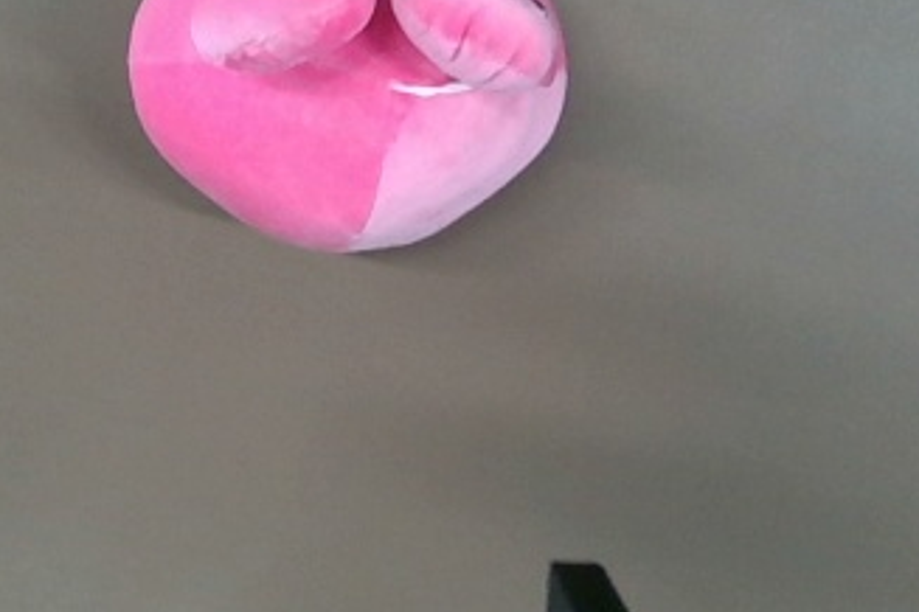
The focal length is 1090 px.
move needed by the fingertips to reach the toy, gripper frame
Answer: right: 1.1 inches; up: 3.2 inches; forward: 9.1 inches
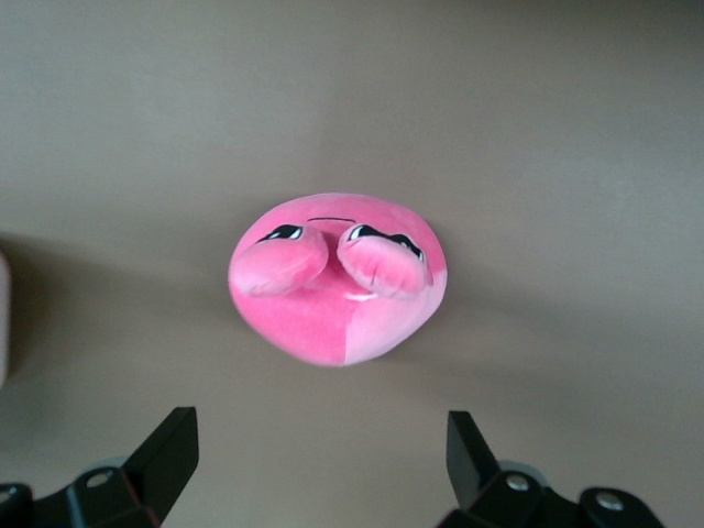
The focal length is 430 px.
move needed by the fingertips to reach the toy seen at (338,274), gripper frame
Answer: right: 0.0 inches; up: 1.6 inches; forward: 4.9 inches
